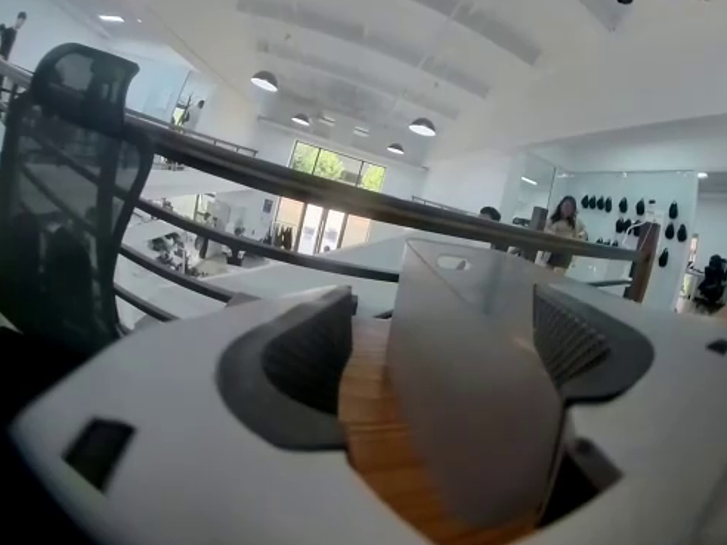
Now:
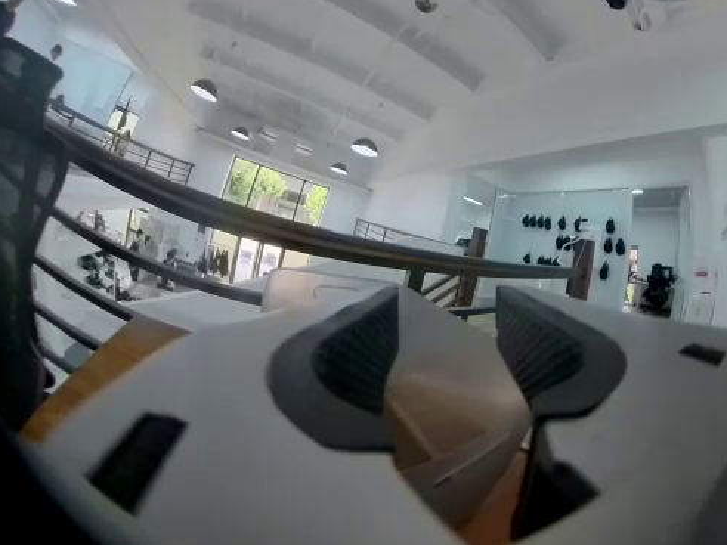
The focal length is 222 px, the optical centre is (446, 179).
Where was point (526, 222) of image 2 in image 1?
[586, 203]
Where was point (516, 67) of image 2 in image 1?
[576, 40]
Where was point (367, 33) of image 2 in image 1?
[419, 13]
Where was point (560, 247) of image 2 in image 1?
[621, 230]
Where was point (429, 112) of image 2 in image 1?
[485, 91]
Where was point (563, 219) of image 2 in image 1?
[625, 201]
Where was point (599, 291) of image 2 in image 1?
[658, 279]
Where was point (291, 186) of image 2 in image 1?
[349, 167]
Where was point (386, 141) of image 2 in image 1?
[443, 120]
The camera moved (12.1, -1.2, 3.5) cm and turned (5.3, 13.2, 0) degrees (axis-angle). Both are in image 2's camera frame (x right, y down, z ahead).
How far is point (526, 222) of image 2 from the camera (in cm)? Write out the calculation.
Same point in image 1: (586, 203)
Lens distortion: too large to triangulate
Estimated depth ≈ 445.7 cm
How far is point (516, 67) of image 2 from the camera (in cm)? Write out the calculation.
Same point in image 1: (576, 40)
Lens distortion: too large to triangulate
Estimated depth ≈ 315.1 cm
